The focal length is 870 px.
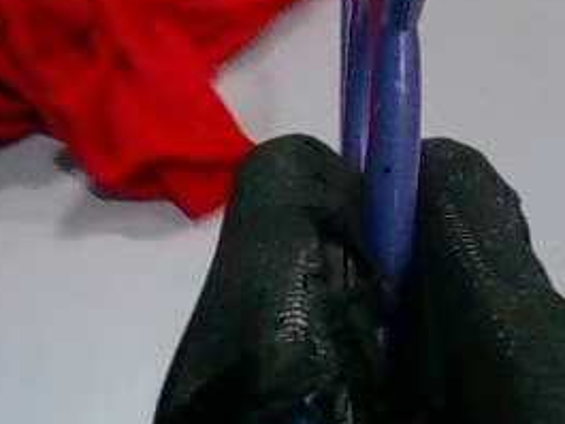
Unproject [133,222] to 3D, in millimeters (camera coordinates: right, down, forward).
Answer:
(-61, 4, 357)

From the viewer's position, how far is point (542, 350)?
63 mm

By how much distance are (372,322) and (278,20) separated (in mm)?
439

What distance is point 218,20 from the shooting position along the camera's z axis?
0.444m

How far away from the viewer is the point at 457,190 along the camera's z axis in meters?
0.077

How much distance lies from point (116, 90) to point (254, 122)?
72mm

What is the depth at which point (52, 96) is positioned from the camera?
1.208ft

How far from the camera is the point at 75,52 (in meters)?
0.383

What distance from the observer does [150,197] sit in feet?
1.183

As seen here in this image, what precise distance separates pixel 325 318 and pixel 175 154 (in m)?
0.288

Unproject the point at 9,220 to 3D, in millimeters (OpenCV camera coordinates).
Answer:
(-114, 3, 366)

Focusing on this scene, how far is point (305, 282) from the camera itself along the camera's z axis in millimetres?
67

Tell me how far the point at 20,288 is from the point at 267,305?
28.6 cm

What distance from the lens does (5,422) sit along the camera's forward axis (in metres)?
0.285

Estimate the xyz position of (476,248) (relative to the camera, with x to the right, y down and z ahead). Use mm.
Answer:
(16, 3, 71)

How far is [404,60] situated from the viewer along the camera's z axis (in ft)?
0.260

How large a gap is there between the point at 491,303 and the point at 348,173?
0.022 metres

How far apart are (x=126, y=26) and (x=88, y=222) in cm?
9.5
